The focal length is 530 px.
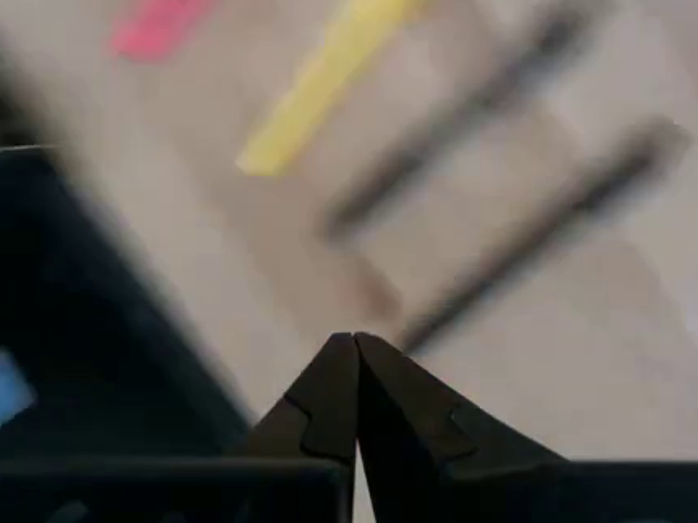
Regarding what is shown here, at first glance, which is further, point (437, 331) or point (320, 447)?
point (437, 331)

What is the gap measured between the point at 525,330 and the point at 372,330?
0.216 feet

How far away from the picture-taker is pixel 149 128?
8.67 inches

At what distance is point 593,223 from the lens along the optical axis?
223 mm

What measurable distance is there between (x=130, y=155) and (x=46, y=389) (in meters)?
0.127

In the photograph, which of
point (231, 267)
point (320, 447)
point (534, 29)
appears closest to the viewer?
point (320, 447)

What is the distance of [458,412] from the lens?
72mm

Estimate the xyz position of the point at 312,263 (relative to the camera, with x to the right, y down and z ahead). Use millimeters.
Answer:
(-17, 1, 231)

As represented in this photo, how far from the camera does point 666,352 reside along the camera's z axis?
0.233 m

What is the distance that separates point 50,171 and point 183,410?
5.04 inches

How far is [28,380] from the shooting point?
0.249 meters

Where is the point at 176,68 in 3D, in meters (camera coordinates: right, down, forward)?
(-0.073, -0.081, 0.215)

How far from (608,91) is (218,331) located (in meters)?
0.190

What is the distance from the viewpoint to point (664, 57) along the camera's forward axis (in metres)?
0.209

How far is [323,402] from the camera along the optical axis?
0.238 feet

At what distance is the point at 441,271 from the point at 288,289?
6.7 centimetres

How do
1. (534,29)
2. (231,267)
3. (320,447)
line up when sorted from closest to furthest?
(320,447)
(534,29)
(231,267)

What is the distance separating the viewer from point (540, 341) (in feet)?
0.769

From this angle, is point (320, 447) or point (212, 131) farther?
point (212, 131)

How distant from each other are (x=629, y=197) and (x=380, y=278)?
0.104 meters

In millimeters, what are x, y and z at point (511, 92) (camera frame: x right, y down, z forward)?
(63, -67, 213)

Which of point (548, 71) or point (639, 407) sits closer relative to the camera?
point (548, 71)

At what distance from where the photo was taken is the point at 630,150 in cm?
21.7
